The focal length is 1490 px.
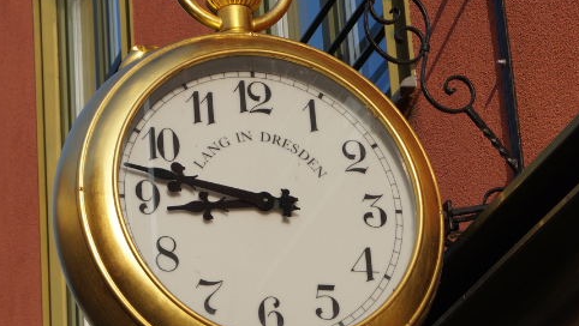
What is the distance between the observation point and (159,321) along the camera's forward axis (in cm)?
360

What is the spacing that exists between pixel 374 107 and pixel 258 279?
0.62 meters

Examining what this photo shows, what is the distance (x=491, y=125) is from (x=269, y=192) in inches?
40.5

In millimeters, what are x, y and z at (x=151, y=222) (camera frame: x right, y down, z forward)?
(-348, 151, 3760)

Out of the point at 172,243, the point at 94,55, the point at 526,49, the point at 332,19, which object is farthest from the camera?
the point at 94,55

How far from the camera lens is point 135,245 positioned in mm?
3688

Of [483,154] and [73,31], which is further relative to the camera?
[73,31]

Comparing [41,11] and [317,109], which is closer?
[317,109]

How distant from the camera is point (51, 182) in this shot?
866 cm

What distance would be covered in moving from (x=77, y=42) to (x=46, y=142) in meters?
0.78

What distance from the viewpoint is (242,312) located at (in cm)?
371

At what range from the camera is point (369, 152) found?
158 inches

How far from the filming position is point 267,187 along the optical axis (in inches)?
153

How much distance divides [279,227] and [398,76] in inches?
64.6

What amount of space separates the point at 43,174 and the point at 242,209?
16.7ft

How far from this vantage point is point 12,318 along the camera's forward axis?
30.3 feet

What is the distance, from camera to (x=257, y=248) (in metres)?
3.80

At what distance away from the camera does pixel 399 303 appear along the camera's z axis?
378 centimetres

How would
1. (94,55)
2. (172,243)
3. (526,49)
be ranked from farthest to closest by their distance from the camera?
(94,55) → (526,49) → (172,243)

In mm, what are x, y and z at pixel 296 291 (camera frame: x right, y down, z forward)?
(17, 327, 3778)

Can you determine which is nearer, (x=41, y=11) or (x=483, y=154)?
(x=483, y=154)

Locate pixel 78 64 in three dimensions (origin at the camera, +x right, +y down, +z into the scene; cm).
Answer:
(-131, -62, 922)

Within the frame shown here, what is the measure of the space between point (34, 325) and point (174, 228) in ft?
17.3
